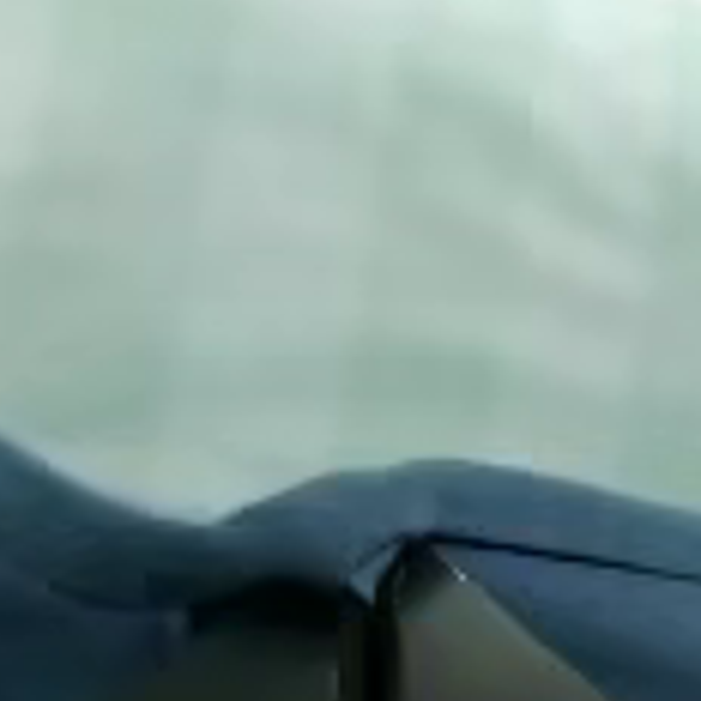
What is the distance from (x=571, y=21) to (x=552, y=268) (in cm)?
6.1

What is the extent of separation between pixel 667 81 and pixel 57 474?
7.11 inches

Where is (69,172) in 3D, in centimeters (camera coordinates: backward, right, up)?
(-29.1, -5.6, 3.5)

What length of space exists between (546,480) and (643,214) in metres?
0.071

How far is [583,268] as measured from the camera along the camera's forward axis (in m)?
0.346

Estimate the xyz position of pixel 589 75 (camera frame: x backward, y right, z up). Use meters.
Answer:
(-0.349, 0.058, 0.066)

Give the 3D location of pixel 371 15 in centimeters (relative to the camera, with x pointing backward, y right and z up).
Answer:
(-32.4, 0.5, 7.5)

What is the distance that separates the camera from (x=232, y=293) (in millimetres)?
305

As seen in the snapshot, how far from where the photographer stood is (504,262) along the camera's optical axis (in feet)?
1.102

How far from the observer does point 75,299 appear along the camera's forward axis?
28.9 centimetres

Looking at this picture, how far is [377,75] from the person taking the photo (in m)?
0.324

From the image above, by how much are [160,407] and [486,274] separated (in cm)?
8.4

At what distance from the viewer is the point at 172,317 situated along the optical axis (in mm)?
298

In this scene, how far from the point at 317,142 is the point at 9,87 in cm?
6.7

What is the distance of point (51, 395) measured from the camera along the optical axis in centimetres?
28.6

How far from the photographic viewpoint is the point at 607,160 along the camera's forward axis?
0.350m

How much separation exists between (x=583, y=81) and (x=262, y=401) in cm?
11.4

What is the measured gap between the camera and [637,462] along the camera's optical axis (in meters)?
0.348
